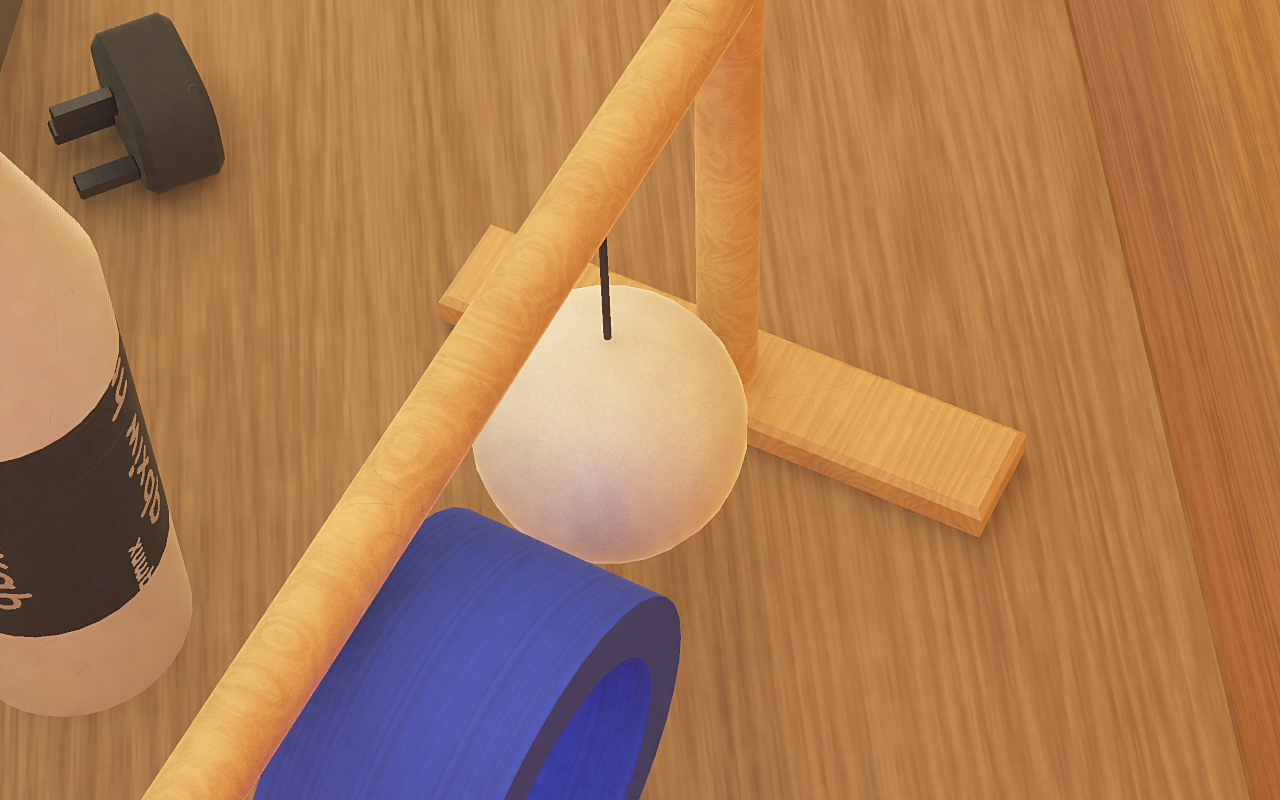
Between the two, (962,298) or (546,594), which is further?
(962,298)

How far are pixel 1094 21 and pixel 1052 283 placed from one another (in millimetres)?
222

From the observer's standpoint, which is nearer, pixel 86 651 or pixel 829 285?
pixel 86 651

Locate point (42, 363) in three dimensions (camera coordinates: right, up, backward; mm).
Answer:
(-128, 8, -644)

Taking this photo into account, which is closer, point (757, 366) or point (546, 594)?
point (546, 594)

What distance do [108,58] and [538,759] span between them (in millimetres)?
321

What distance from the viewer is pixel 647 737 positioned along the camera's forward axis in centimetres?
66.0

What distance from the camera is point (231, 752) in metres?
0.558

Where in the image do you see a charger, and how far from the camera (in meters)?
[144, 111], 0.821 meters

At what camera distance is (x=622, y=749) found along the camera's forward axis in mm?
660

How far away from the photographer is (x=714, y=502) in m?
0.706

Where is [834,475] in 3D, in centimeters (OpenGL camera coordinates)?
(5.1, -2.0, -78.7)

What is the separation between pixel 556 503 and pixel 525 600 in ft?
0.304

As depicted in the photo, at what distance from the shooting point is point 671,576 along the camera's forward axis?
774mm

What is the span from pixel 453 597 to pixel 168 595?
167 millimetres

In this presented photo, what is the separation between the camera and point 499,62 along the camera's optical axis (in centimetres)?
87.6

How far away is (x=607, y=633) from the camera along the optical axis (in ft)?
1.961

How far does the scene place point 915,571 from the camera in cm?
77.4
